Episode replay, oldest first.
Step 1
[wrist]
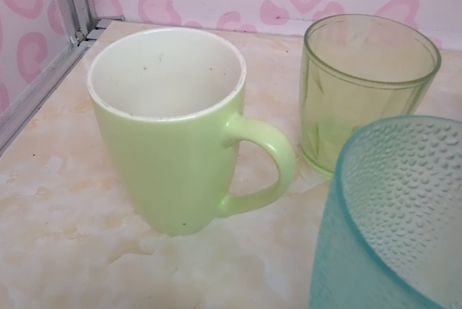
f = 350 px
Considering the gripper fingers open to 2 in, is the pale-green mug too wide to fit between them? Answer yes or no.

Yes

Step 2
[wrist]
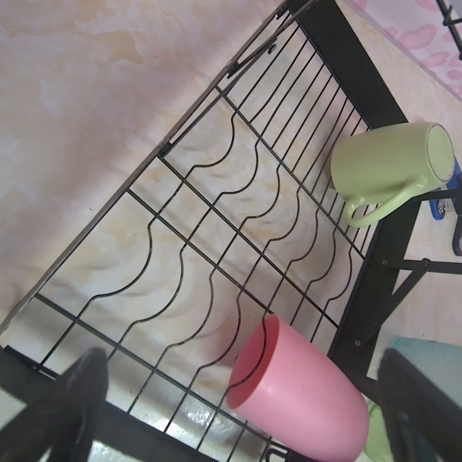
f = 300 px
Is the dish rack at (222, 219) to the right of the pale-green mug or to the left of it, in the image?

Left

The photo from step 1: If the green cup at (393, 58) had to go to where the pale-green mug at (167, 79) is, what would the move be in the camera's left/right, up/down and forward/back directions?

6.4 in to the left; 0.8 in down; 1.1 in back

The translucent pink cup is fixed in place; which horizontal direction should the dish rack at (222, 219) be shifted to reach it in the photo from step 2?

Right

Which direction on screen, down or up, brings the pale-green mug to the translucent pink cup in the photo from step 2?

Down

